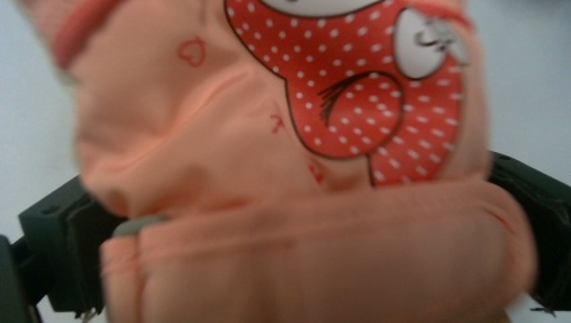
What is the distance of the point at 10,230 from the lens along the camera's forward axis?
0.121 m

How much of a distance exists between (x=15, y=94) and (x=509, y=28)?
23.9cm

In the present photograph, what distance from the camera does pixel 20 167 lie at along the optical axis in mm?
126

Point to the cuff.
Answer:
[317, 263]

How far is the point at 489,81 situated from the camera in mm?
141

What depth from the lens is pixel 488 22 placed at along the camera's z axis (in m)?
0.147

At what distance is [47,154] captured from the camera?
128mm

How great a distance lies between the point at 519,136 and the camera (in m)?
0.135

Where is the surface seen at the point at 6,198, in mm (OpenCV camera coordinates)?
(-119, 16, 124)

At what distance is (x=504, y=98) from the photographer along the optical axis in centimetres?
13.9

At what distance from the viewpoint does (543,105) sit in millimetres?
139

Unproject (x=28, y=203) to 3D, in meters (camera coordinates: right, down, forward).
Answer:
(-0.109, 0.018, 0.124)

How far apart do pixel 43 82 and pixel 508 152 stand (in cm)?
21.7
